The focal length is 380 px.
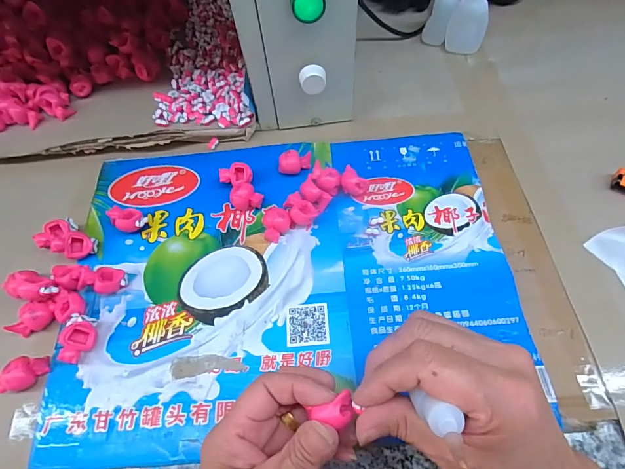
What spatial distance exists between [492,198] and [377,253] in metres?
0.132

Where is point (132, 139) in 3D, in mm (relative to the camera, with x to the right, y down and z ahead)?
(-197, -105, 415)

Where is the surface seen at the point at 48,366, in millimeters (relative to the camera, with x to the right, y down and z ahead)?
(-215, 107, 307)

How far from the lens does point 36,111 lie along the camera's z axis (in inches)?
17.34

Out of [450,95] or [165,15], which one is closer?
[450,95]

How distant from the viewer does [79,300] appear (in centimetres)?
32.1

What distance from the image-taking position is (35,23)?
0.453 meters

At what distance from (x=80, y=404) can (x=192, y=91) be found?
1.103 ft

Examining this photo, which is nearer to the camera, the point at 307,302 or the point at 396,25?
the point at 307,302

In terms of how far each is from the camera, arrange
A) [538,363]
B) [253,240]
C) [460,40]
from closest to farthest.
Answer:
[538,363]
[253,240]
[460,40]

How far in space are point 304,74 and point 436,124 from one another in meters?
0.169

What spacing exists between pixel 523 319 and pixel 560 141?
0.705ft

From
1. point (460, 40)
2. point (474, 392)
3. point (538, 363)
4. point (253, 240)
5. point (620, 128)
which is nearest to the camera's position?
point (474, 392)

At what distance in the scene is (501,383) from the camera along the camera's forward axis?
0.166 meters

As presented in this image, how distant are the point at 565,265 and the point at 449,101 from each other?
226mm

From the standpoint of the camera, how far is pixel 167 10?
1.695 ft

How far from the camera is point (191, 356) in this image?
309 millimetres

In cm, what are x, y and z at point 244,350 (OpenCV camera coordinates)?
(-5.6, 9.5, 31.0)

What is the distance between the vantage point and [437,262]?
33.9cm

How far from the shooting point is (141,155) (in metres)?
0.426

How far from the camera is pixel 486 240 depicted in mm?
346

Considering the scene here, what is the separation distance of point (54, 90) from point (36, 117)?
38 millimetres

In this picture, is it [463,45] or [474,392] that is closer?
[474,392]
